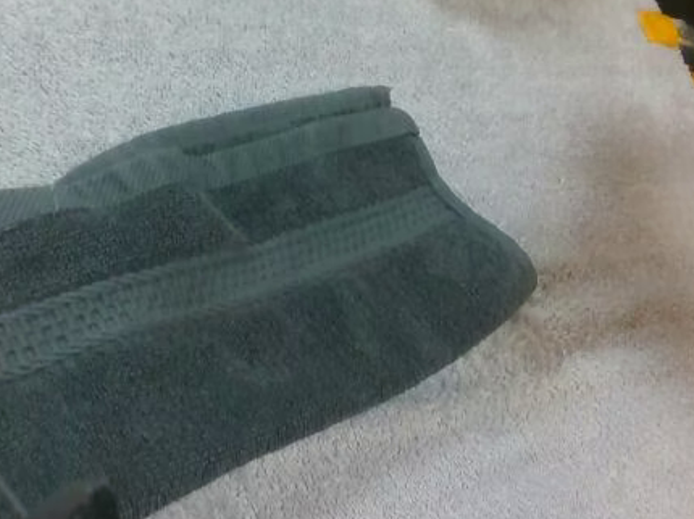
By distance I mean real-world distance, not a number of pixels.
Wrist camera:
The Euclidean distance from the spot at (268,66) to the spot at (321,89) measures 3.1 cm.
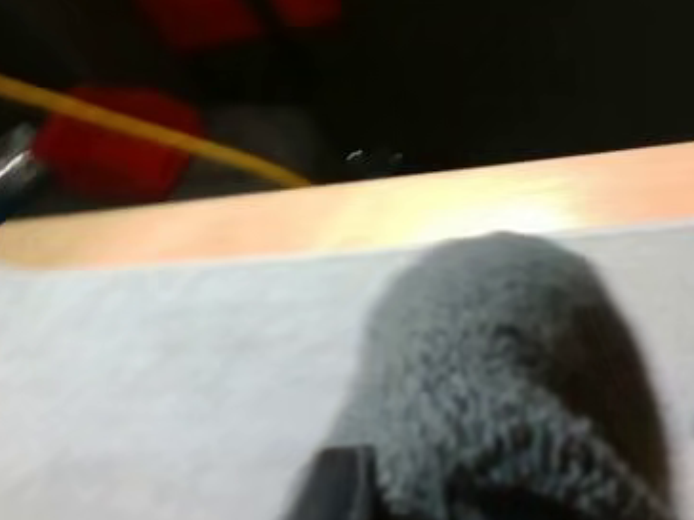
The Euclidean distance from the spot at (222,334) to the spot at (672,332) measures 29.5 cm.
